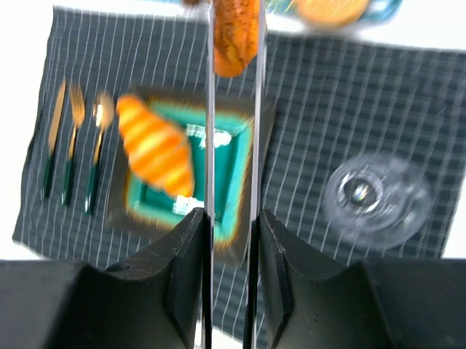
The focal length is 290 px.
<question>What would you say the width of the orange striped croissant is?
A) 8 cm B) 5 cm</question>
<answer>A</answer>
<question>Taking depth into account, what's the distance between the orange bread roll near (325, 12) and the teal square plate near (140, 209)?
A) 9 cm B) 17 cm C) 33 cm</question>
<answer>C</answer>
<question>I need to know which of the orange bread roll near (325, 12) and the teal square plate near (140, 209) is farther from the camera.
A) the teal square plate B) the orange bread roll</question>
<answer>A</answer>
<question>Estimate the camera's range to the orange striped croissant.
A) 16 cm B) 34 cm C) 73 cm</question>
<answer>B</answer>
